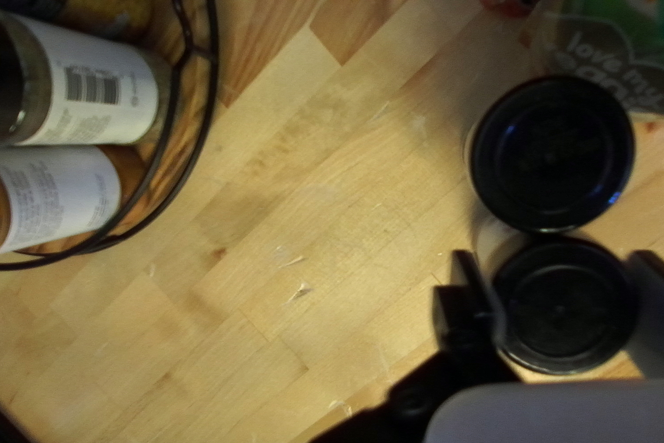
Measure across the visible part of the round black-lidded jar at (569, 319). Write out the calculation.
Real size ≈ 4.3 cm
Edge pixels: (555, 237), (579, 372)
Apparent size = √((579 − 555)² + (372 − 237)²) = 137 px
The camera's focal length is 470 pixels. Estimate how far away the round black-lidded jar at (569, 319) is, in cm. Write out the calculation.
Depth = focal length × real size / apparent size = 470 × 4.3 / 137 = 14.8 cm
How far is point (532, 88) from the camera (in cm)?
12.9
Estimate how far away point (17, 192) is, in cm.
17.1
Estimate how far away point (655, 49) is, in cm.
12.5
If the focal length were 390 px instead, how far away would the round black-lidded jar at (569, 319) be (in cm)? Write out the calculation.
Depth = focal length × real size / apparent size = 390 × 4.3 / 137 = 12.2 cm
